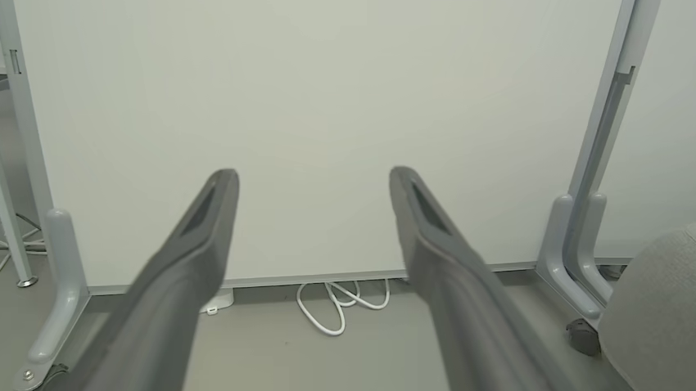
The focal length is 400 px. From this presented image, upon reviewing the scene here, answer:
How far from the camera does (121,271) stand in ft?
2.41

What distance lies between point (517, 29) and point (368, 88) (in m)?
0.27

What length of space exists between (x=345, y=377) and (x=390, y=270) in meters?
0.22

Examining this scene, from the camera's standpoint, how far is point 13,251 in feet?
2.64

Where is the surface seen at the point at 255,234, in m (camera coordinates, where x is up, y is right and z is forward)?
(-0.072, -0.172, 0.747)

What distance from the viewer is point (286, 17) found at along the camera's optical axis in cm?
57.8

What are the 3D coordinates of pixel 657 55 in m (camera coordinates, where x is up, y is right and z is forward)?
(0.257, 0.570, 0.718)

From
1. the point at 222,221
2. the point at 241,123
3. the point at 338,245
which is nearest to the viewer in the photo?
the point at 222,221

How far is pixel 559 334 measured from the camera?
832mm

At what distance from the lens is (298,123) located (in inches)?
26.00

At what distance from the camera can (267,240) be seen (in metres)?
0.76

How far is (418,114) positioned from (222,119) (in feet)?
1.10

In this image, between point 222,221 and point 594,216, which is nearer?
point 222,221

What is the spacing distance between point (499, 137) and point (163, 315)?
2.471 feet

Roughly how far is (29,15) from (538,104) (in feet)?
2.74

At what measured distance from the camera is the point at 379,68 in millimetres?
640

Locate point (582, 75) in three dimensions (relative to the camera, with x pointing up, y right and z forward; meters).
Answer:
(0.216, 0.424, 0.714)

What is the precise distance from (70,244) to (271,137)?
409mm

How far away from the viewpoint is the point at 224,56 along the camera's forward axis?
58.8 cm

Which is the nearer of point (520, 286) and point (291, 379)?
point (291, 379)

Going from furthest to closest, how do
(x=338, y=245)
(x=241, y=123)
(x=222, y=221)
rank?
1. (x=338, y=245)
2. (x=241, y=123)
3. (x=222, y=221)

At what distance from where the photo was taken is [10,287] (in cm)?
82.8

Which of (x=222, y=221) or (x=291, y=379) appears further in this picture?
(x=291, y=379)
